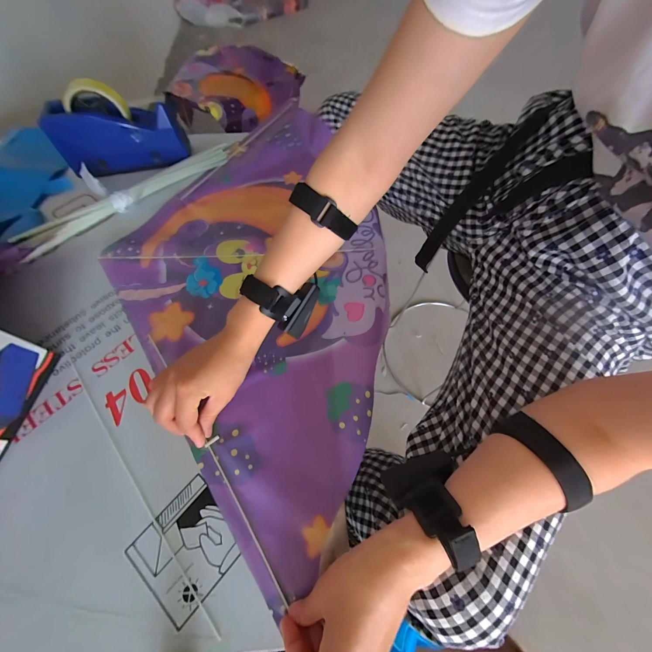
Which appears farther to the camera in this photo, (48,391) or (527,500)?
(48,391)

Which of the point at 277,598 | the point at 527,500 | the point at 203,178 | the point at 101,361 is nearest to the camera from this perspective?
the point at 527,500

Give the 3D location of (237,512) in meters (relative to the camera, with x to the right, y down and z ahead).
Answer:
(-0.094, 0.198, 0.301)

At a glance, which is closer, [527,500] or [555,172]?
[527,500]

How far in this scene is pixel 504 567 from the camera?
0.783 ft

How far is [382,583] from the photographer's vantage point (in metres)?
0.214

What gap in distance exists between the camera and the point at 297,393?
35.8 cm

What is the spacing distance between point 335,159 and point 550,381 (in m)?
0.316

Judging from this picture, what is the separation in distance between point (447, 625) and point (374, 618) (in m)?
0.082

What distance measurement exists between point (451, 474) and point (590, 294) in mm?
249

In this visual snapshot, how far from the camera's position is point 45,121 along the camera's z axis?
0.451 metres

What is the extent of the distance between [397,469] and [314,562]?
12.1 cm

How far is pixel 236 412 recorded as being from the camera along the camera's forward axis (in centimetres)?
34.3

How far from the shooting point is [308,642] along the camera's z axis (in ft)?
0.782

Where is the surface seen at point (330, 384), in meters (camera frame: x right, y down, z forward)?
(0.006, 0.075, 0.364)

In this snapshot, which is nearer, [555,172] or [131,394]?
[555,172]

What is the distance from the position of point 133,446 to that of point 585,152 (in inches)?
22.56

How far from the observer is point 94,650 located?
25.3cm

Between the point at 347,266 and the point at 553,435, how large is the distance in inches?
12.59

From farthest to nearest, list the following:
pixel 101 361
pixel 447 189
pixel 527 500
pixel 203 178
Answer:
pixel 203 178 > pixel 447 189 > pixel 101 361 > pixel 527 500

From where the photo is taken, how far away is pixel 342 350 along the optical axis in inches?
15.01

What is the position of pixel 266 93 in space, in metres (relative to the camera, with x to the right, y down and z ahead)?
(-0.155, -0.610, 0.744)

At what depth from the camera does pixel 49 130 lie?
1.510 feet
